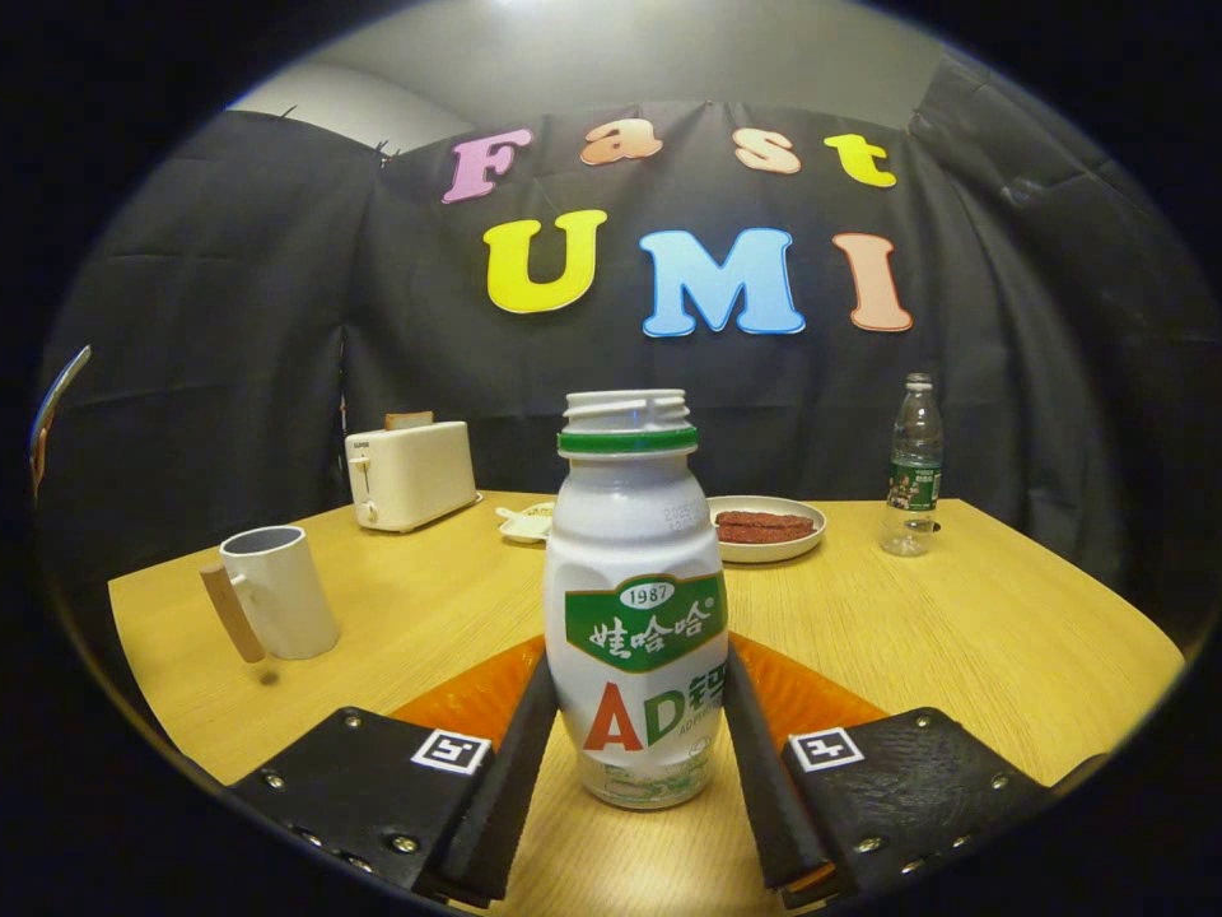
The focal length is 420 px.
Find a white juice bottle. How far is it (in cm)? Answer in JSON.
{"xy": [637, 619], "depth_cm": 9.9}
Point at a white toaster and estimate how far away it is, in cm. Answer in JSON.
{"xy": [410, 462], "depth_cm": 57.1}
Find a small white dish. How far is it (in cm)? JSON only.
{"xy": [755, 504], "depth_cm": 57.1}
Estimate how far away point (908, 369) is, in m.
0.756
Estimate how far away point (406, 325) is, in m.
1.011
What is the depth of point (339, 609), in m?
0.318
